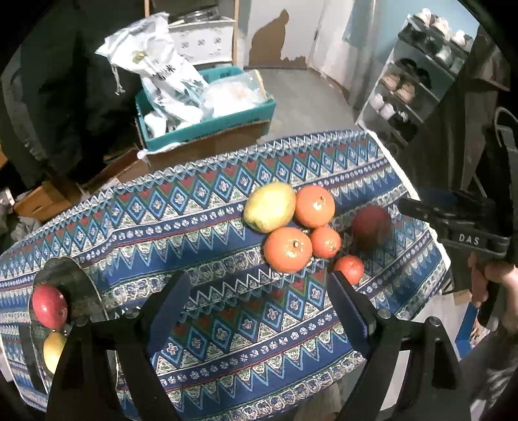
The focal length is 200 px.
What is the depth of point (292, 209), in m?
0.267
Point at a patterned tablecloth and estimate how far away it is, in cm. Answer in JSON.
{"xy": [210, 227], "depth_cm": 28.9}
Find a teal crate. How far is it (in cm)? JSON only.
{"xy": [207, 120], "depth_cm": 40.6}
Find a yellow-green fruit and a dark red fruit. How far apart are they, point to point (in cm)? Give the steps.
Yellow-green fruit: at (270, 206), depth ~ 25.5 cm
Dark red fruit: at (372, 225), depth ~ 27.2 cm
Gap in the image plane ~ 16.3 cm
Depth gap = 27.2 - 25.5 = 1.7 cm
Total distance = sqrt(gap in the image plane**2 + depth gap**2) = sqrt(16.3**2 + 1.7**2) = 16.4 cm
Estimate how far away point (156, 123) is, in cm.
43.1
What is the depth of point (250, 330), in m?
0.232
